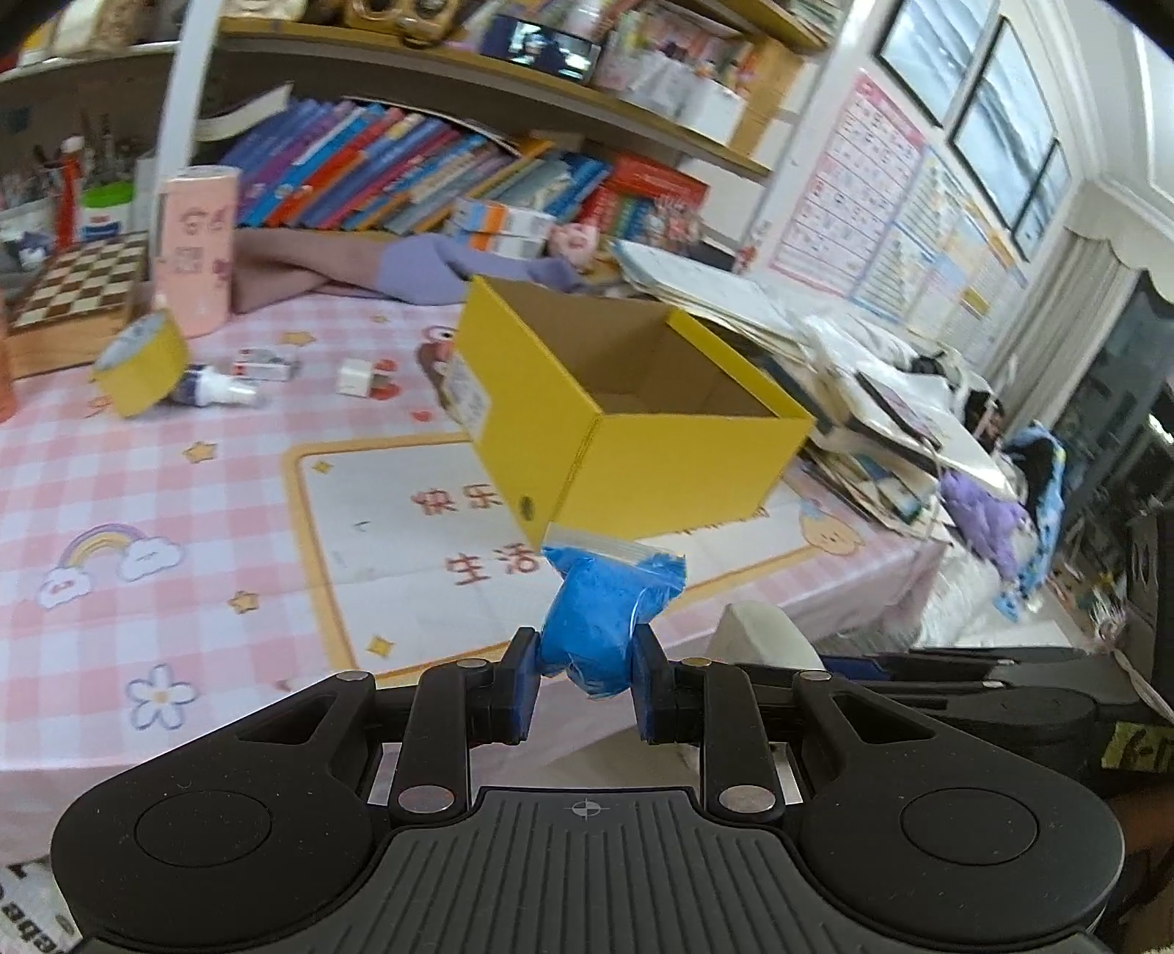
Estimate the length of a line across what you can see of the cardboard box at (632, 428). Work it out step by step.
Physical span ≈ 30.0 cm
Edge pixels: (449, 401), (794, 453)
Span in pixels = √((794 - 449)² + (453 - 401)²) = 349 px
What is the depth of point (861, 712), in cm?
8.2
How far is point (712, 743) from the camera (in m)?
0.073
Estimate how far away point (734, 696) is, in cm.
8.7
